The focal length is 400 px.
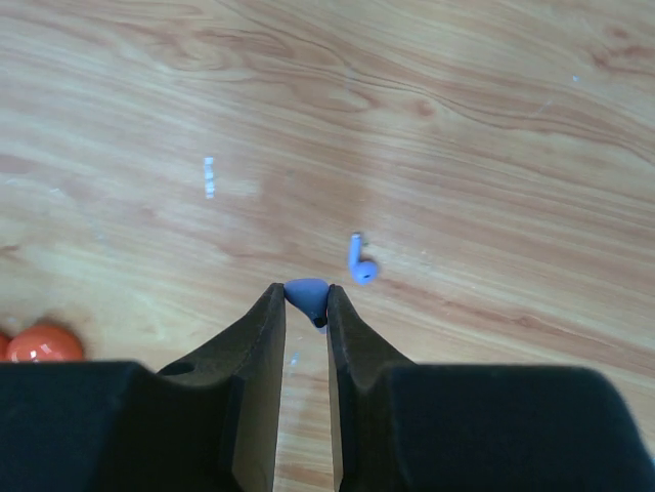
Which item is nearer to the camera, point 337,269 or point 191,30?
point 191,30

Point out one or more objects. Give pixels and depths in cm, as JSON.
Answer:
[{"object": "lavender earbud", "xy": [305, 293], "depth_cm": 13.5}]

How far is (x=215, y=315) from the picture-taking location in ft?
0.935

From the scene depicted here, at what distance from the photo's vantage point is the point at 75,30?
8.82 inches

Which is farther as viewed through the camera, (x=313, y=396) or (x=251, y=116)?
(x=313, y=396)

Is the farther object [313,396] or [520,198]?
[313,396]

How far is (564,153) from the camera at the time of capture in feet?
0.763

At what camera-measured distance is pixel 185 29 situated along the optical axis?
0.221 meters

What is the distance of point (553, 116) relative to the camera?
0.226m

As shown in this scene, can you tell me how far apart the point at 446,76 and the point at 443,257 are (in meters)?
0.110

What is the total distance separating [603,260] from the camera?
25.5cm

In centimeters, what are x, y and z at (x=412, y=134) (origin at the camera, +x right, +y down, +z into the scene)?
(5.2, -6.4, 23.4)

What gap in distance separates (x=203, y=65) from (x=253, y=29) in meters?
0.035

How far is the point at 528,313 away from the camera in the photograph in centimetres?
27.1

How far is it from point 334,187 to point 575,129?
14.4cm

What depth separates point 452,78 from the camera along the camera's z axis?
0.222 metres

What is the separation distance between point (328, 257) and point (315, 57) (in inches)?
4.77

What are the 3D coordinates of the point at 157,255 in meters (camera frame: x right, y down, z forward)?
(-0.114, 0.008, 0.271)
